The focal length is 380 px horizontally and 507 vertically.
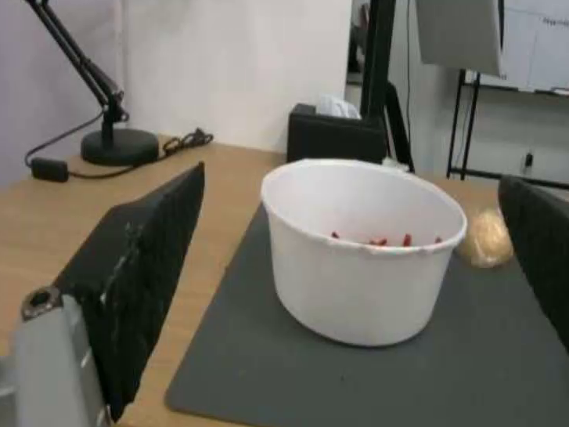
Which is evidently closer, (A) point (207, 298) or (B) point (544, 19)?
(A) point (207, 298)

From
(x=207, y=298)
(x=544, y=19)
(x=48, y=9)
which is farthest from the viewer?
(x=544, y=19)

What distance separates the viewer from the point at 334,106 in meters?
0.802

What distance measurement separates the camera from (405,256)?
0.325 metres

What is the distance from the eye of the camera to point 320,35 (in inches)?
32.83

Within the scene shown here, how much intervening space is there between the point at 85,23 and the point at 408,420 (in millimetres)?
916

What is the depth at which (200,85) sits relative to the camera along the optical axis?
91.0cm

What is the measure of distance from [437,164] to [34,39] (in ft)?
9.356

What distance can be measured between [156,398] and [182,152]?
0.585 meters

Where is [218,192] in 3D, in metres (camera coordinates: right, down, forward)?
(-0.113, -0.029, 0.681)

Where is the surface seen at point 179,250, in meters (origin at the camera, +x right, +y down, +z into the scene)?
(-0.030, 0.008, 0.112)

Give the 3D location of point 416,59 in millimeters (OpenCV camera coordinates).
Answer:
(1053, -921, 2884)

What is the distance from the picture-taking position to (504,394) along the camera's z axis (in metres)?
0.330

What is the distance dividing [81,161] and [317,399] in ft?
2.062

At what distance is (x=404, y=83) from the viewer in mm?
2943

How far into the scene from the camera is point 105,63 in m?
0.903

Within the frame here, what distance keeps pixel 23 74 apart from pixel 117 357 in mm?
1083

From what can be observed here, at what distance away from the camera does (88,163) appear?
29.53 inches

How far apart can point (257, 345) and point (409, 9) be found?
2.880 metres

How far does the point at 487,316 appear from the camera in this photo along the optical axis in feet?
1.382

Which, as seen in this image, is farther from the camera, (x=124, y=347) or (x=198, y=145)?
(x=198, y=145)

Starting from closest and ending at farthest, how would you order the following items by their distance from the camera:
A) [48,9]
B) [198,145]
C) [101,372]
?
[101,372] < [48,9] < [198,145]
